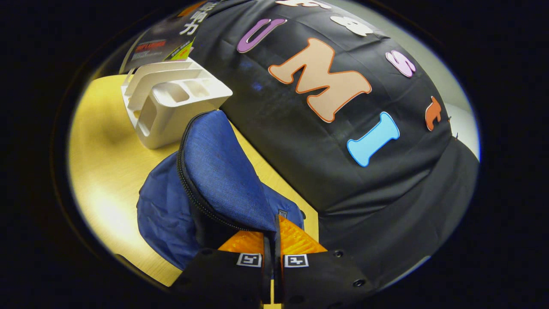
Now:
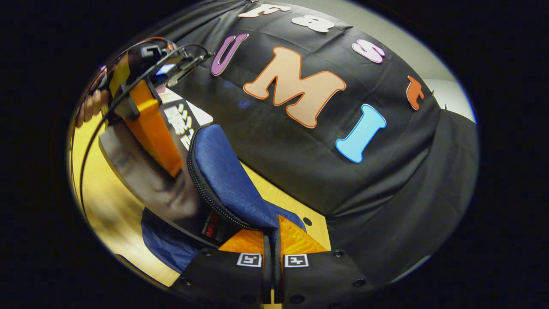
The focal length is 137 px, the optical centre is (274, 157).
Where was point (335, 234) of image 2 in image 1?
[323, 231]
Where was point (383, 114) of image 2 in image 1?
[398, 126]
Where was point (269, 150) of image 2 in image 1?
[279, 136]
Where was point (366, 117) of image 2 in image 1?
[382, 124]
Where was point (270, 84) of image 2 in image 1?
[297, 71]
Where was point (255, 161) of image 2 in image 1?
[262, 143]
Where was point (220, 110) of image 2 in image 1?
[239, 86]
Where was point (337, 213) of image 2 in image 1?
[330, 212]
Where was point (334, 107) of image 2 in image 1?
[355, 107]
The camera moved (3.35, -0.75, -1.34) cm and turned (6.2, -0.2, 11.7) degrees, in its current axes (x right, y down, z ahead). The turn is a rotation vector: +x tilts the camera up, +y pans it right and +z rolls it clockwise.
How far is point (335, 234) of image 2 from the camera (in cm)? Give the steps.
Same point in image 1: (323, 231)
Lens distortion: too large to triangulate
Depth ≈ 65.2 cm
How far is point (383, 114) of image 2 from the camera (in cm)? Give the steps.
Same point in image 1: (398, 126)
Lens distortion: too large to triangulate
Depth ≈ 45.7 cm
